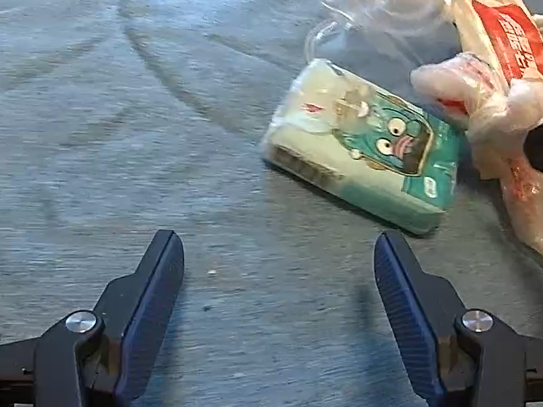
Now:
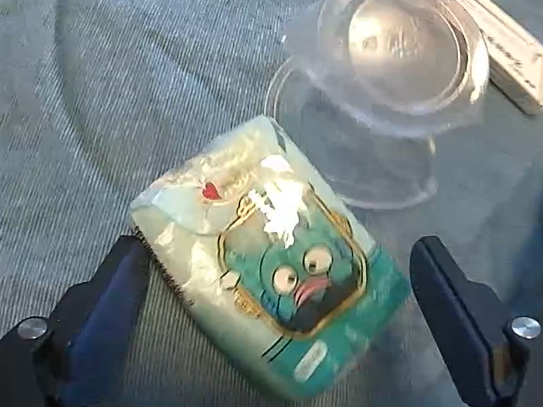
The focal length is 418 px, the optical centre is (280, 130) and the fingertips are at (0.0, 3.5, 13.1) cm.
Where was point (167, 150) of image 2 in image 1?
[263, 101]
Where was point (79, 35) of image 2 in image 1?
[158, 49]
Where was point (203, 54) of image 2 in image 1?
[254, 42]
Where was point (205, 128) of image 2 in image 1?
[281, 82]
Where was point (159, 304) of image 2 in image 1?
[304, 198]
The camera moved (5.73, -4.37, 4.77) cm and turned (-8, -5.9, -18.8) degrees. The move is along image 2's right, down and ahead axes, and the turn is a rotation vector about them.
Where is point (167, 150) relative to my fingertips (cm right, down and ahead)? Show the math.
Same point in image 1: (263, 101)
Lens distortion: small
With the camera's turn undone = (263, 101) rotated by (8, 5.9, 18.8) degrees = (326, 45)
Shift in x = 326 − 167 = 159 px
Pixels from centre = 326 − 280 = 46 px
Depth = (focal length × move right − pixels from centre × move ahead) ÷ shift = (418 × 5.73 − 46 × 4.77) ÷ 159 = (2395.14 − 219.42) ÷ 159 = 2175.72 ÷ 159 = 13.7 cm
Right of the camera = (x − centre x) × depth ÷ focal length = (167 − 280) × 13.7 ÷ 418 = -3.7 cm
Down from the camera = (y − centre y) × depth ÷ focal length = (150 − 130) × 13.7 ÷ 418 = 0.7 cm
Offset = (right, down, depth) − fingertips = (-3.7, 0.7, 13.7) − (0.0, 3.5, 13.1) = (-3.7, -2.8, 0.6) cm
Between the fingers? no
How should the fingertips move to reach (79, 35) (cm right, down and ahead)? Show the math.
Same point in image 1: (158, 49)
Lens distortion: too large to triangulate
Estimated depth ≈ 14.5 cm
Right of the camera ≈ -7.8 cm
Down from the camera ≈ -3.6 cm
Offset = (right, down, depth) − fingertips = (-7.8, -3.6, 14.5) − (0.0, 3.5, 13.1) = (-7.8, -7.1, 1.4) cm
Between the fingers? no
